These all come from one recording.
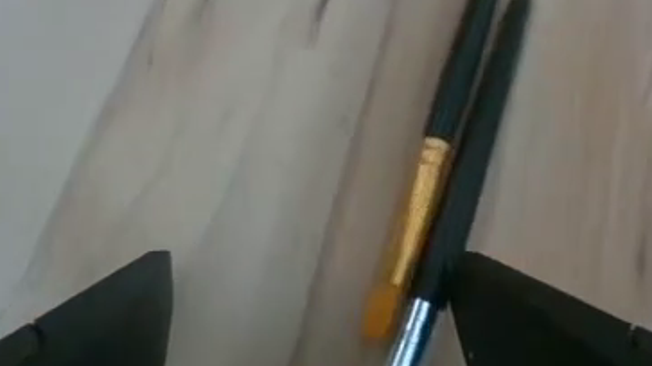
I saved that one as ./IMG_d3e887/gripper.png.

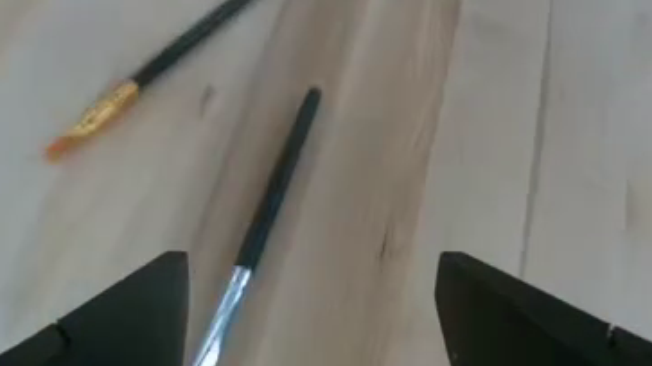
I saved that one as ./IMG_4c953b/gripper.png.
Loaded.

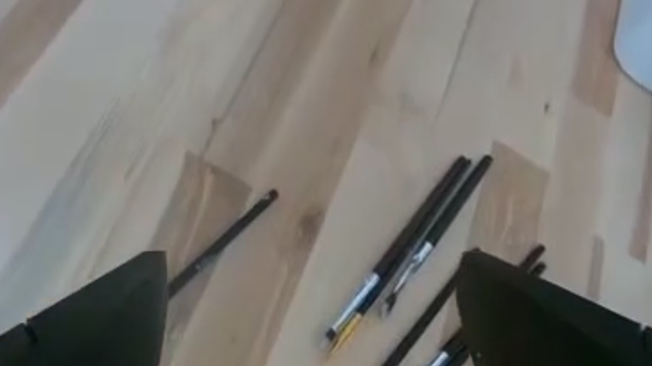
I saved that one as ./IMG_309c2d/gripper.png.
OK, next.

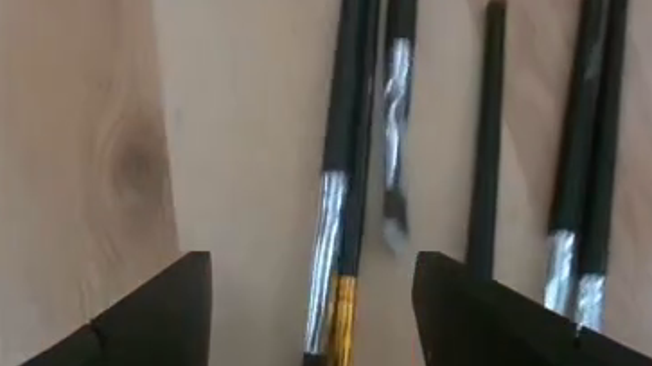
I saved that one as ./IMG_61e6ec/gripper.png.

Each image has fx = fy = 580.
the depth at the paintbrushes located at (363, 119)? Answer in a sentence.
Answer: The range from the camera to the paintbrushes located at (363, 119) is 146 mm.
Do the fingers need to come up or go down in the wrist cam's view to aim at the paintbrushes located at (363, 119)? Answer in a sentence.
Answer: In this camera frame, the fingers aim at the paintbrushes located at (363, 119) once they move up.
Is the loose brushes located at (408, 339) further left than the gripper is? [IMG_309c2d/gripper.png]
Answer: No.
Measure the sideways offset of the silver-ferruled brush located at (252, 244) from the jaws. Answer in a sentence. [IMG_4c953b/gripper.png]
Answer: With respect to the gripper tips, the lateral displacement of the silver-ferruled brush located at (252, 244) is 17 mm left.
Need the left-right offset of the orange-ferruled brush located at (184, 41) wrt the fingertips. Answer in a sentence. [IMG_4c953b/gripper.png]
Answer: Taken left-right from the claw, the orange-ferruled brush located at (184, 41) is located 47 mm left.
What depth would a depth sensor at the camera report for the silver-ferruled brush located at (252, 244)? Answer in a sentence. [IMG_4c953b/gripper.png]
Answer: The distance between the lens and the silver-ferruled brush located at (252, 244) is 208 mm.
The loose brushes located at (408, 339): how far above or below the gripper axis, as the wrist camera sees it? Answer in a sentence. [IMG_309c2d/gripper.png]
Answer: Measured in the wrist cam image, the loose brushes located at (408, 339)'s vertical distance from the end effector's aim line is 134 mm down.
